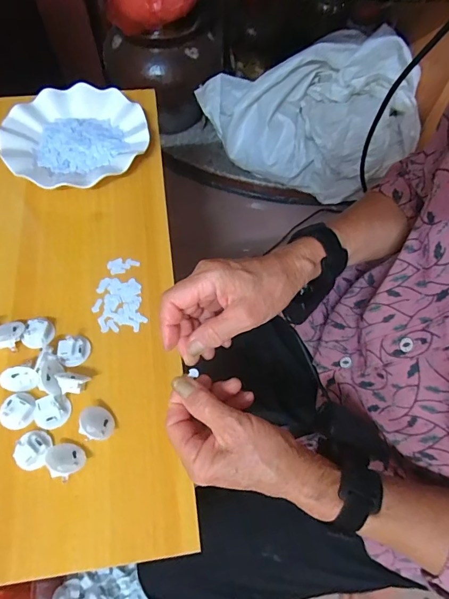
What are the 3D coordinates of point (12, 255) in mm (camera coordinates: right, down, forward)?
(-245, -51, 458)

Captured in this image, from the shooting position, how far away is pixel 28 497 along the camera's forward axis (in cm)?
34.6

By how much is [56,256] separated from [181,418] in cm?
25.1

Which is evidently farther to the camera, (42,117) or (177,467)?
(42,117)

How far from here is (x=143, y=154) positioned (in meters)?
0.516

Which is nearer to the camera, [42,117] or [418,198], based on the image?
[418,198]

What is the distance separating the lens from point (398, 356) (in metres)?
0.354

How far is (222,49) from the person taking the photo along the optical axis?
117.4 centimetres

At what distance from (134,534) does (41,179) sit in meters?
0.405

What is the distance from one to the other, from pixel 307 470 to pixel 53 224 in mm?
396

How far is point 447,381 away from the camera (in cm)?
32.5

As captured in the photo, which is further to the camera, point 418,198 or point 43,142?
point 43,142

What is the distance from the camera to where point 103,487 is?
351mm

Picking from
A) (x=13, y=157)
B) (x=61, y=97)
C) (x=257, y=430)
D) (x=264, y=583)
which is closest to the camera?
(x=257, y=430)

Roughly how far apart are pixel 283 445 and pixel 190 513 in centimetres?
11.3

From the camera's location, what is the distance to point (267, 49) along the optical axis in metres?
1.241

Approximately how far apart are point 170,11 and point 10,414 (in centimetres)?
91.1

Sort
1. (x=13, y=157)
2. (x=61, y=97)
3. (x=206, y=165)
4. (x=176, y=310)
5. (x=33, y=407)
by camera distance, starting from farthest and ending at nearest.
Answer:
(x=206, y=165) > (x=61, y=97) > (x=13, y=157) > (x=33, y=407) > (x=176, y=310)

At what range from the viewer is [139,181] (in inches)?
20.15

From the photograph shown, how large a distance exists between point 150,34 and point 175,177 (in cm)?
33.9

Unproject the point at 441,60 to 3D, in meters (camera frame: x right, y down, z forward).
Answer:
(0.460, -0.506, 0.840)

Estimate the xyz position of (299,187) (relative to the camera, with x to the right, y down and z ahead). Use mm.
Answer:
(198, -295, 1042)

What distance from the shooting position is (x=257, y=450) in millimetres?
296
